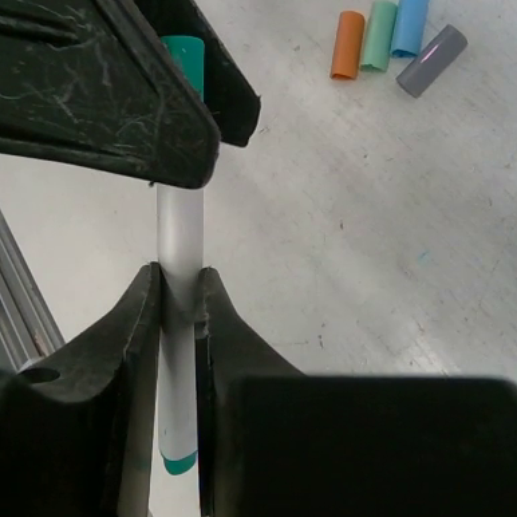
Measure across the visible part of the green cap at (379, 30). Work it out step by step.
Physical size ≈ 3.2 cm
Endpoints: (373, 70), (384, 0)
Size in the image = √((384 − 373)² + (70 − 0)²) = 71 px
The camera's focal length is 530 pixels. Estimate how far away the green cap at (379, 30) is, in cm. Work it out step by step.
Depth = focal length × physical size ÷ size in the image = 530 × 3.2 ÷ 71 = 23.9 cm
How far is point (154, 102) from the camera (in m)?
0.101
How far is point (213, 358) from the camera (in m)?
0.085
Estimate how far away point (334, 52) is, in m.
0.249
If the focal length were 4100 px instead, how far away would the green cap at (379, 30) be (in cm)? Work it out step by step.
Depth = focal length × physical size ÷ size in the image = 4100 × 3.2 ÷ 71 = 184.8 cm
